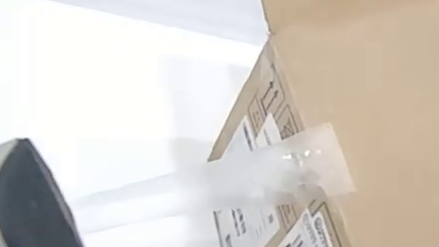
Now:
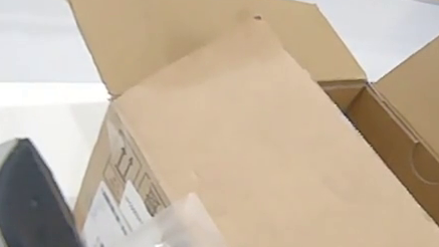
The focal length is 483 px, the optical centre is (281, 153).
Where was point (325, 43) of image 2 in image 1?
out of view
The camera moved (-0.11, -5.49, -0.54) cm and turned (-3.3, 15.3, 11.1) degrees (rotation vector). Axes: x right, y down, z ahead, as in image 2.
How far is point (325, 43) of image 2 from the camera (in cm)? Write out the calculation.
Same point in image 1: out of view, so can't triangulate
Depth ≈ 52.7 cm
